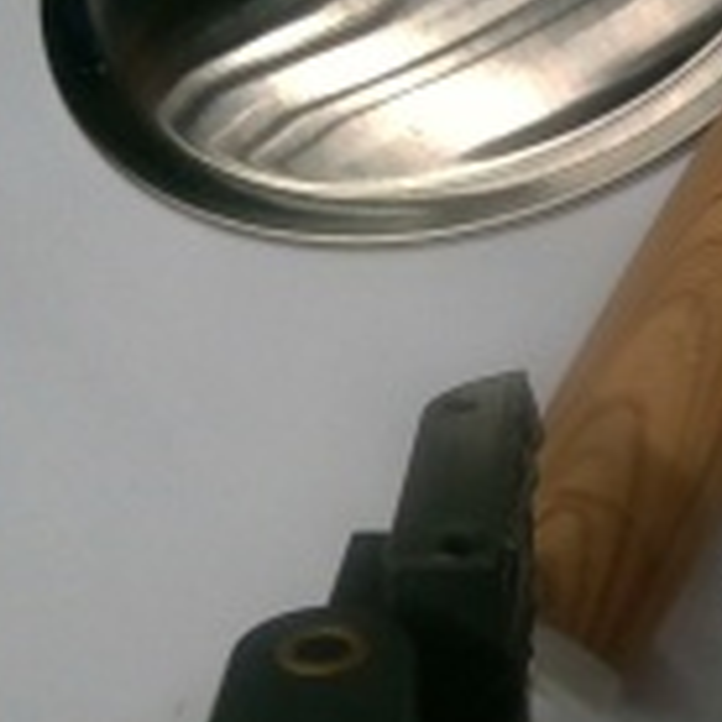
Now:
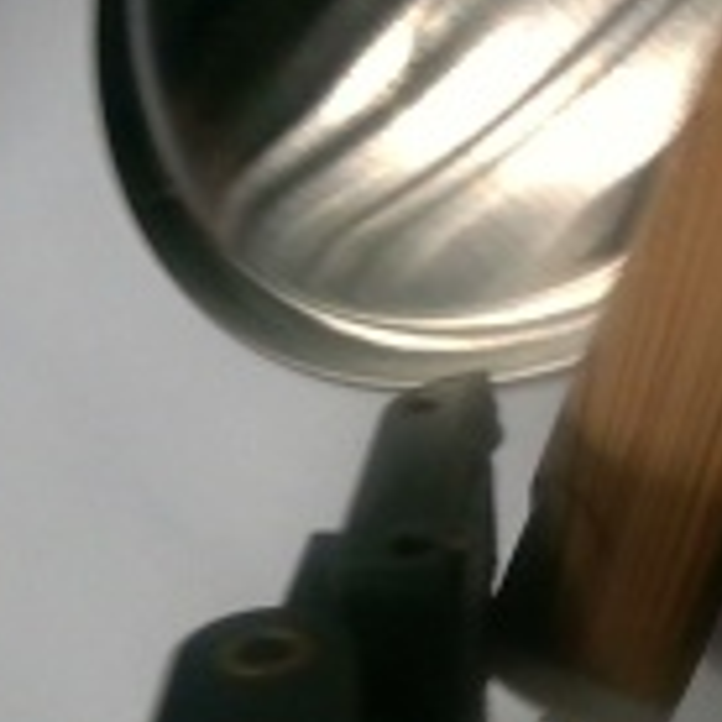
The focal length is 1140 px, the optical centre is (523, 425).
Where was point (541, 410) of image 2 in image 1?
[444, 274]
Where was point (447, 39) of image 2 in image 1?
out of view
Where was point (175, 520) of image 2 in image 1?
[54, 342]
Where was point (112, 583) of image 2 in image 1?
out of view
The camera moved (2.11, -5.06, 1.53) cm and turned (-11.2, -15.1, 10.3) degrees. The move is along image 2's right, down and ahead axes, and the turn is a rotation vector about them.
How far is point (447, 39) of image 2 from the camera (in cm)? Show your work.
Match in image 1: out of view, so can't triangulate
Depth: about 14.5 cm
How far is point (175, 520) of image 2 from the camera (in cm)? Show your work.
Match in image 1: (54, 342)
Lens distortion: small
With the camera's turn undone = (54, 342) rotated by (11.2, 15.1, -10.3) degrees = (343, 182)
Disparity in y = 182 - 520 = -338 px
Pixels from centre = 182 - 425 = -243 px
Depth = (focal length * move down - pixels from centre * move ahead) / disparity = (1140 * (-5.06) - (-243) * 1.53) / (-338) = (-5768.4 - (-371.79)) / (-338) = -5396.61 / (-338) = 16.0 cm
